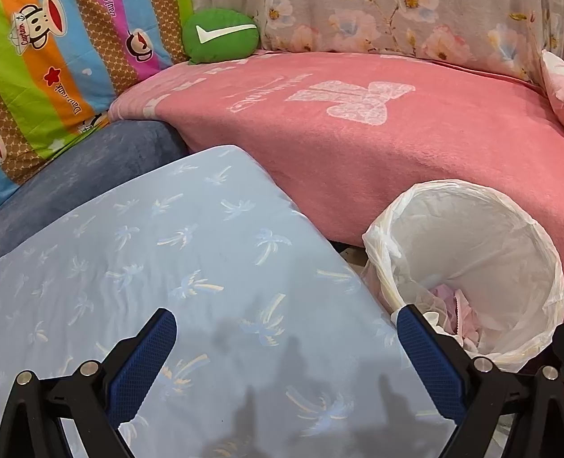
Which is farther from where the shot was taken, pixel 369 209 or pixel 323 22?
pixel 323 22

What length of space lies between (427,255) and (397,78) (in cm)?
46.4

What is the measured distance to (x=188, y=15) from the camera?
3.070ft

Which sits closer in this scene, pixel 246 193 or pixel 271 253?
pixel 271 253

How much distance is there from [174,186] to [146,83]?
0.770m

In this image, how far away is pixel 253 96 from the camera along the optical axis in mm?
552

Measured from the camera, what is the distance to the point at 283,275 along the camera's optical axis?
0.269m

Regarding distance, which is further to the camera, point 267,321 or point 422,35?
point 422,35

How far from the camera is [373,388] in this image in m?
0.178

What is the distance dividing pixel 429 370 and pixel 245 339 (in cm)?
17.4

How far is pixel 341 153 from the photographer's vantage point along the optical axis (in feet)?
1.370

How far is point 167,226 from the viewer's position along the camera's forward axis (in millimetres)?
349

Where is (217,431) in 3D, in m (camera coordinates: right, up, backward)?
(-0.051, -0.156, -0.166)

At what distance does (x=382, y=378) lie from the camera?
7.14 inches

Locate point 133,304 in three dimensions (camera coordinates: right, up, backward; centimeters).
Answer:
(-16.2, -8.2, -26.2)

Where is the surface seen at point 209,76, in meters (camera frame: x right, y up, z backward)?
(-0.243, 0.505, -0.792)

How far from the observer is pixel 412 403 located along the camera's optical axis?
16.1cm

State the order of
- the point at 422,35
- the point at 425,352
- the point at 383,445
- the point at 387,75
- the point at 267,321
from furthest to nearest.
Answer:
the point at 422,35 → the point at 387,75 → the point at 267,321 → the point at 383,445 → the point at 425,352

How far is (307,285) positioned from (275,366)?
0.085m

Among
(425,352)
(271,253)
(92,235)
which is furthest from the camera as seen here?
(92,235)

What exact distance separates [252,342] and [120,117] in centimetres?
98.2

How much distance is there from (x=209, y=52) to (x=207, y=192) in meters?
0.969

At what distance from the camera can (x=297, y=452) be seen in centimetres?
15.1
